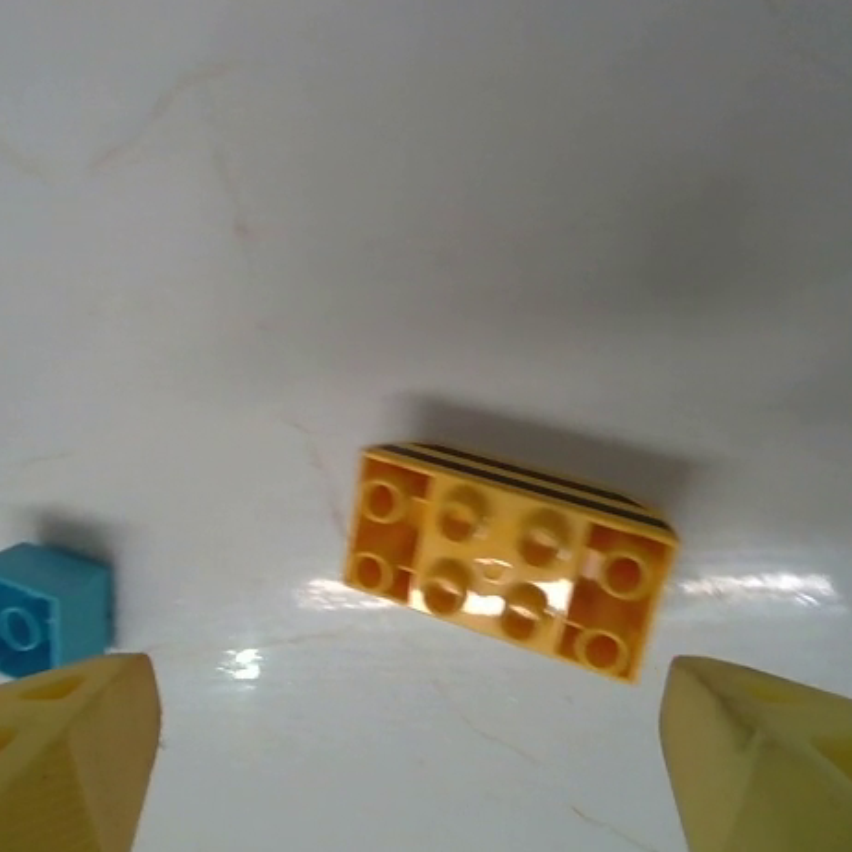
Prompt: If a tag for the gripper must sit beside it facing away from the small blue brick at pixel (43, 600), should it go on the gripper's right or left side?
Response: right

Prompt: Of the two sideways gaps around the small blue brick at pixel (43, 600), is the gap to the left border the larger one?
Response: no

